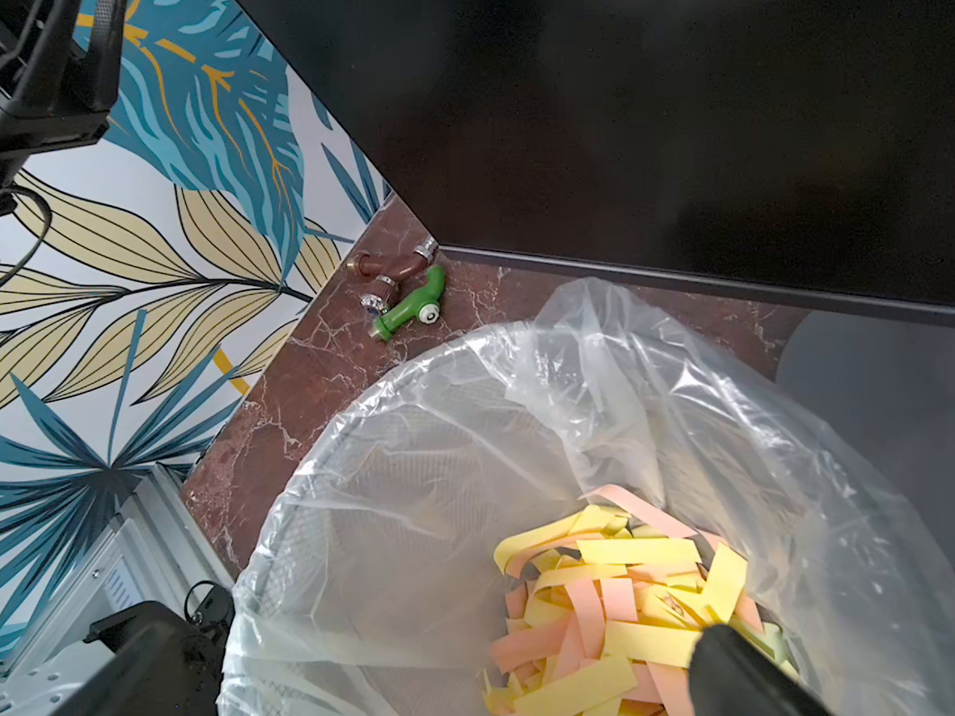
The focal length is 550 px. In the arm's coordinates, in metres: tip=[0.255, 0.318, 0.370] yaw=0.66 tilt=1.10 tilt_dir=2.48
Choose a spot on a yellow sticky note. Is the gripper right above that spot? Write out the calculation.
Yellow sticky note: pixel (606, 680)
Going straight down, the gripper lands at: (655, 705)
Offset right in the image ≈ -0.027 m
Offset up in the image ≈ 0.013 m
Image right, in the arm's axes = (cos(yaw), sin(yaw)) = (cos(0.66), sin(0.66)) = (0.790, 0.613)
Image up, in the arm's axes = (-sin(yaw), cos(yaw)) = (-0.613, 0.790)
Move = offset right * image right + offset up * image up = -0.027 * (0.790, 0.613) + 0.013 * (-0.613, 0.790) = (-0.029, -0.006) m
New position = tip + move = (0.255, 0.318) + (-0.029, -0.006) = (0.226, 0.312) m
Distance to move = sqrt((-0.029)^2 + (-0.006)^2) = 0.030 m
Lined up (within 0.02 m)? 0.030 >= 0.02, so no
